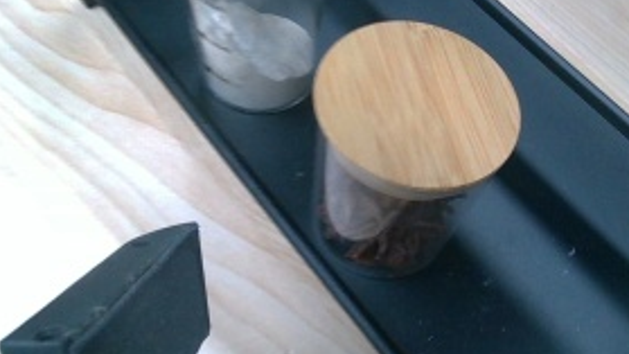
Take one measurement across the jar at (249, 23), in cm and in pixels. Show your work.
Physical size ~ 5.2 cm
Edges: (192, 23), (316, 23)
Apparent size = 316 - 192 = 124 px
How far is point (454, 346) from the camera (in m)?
0.21
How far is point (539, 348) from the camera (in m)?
0.22
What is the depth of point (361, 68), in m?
0.16
